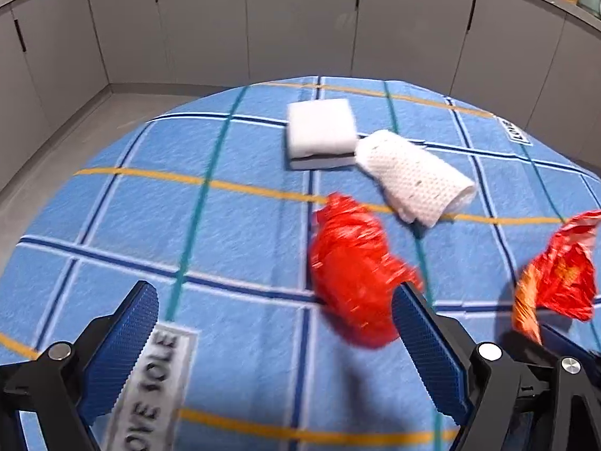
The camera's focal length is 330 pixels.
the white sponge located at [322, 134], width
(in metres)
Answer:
About 0.054m
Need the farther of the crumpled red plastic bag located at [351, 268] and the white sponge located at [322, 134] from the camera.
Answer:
The white sponge
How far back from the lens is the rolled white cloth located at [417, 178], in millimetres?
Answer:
About 217mm
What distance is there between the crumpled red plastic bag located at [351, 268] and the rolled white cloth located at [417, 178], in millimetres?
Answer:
About 98mm
